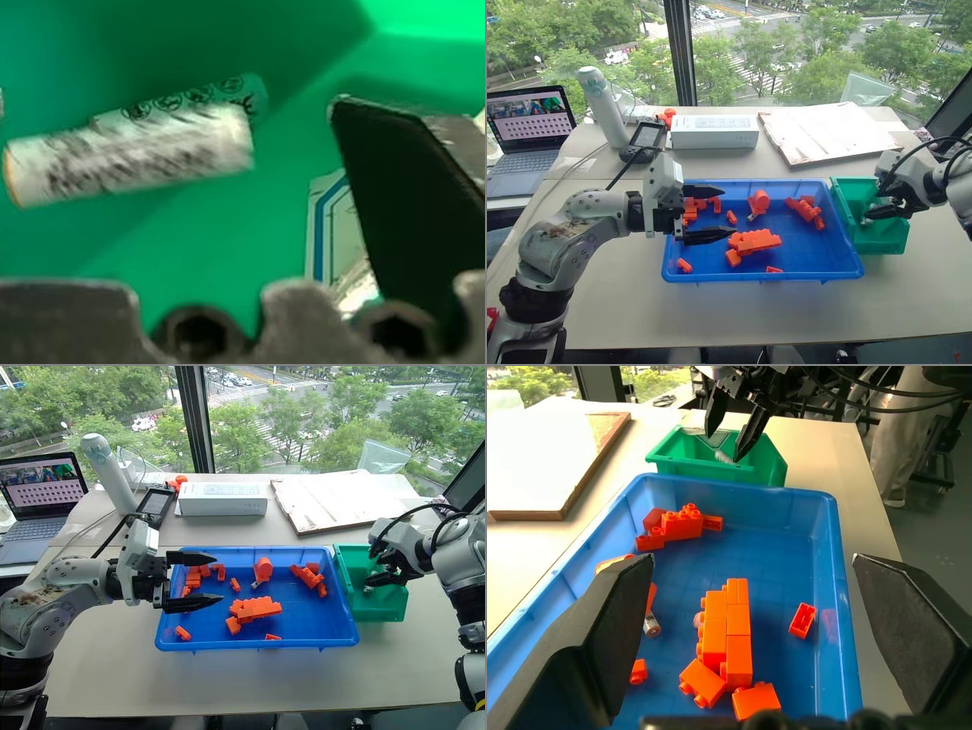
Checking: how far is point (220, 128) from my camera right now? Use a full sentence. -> The camera sees point (220, 128) at a depth of 161 mm.
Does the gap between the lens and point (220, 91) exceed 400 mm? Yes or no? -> No.
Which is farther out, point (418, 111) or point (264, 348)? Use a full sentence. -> Of point (418, 111) and point (264, 348), the one sitting further away is point (418, 111).
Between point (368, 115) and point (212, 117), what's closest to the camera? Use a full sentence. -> Weighing point (368, 115) against point (212, 117) for camera distance, the nearer is point (368, 115).
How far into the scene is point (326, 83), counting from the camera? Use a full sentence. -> The scene depth at point (326, 83) is 223 mm.
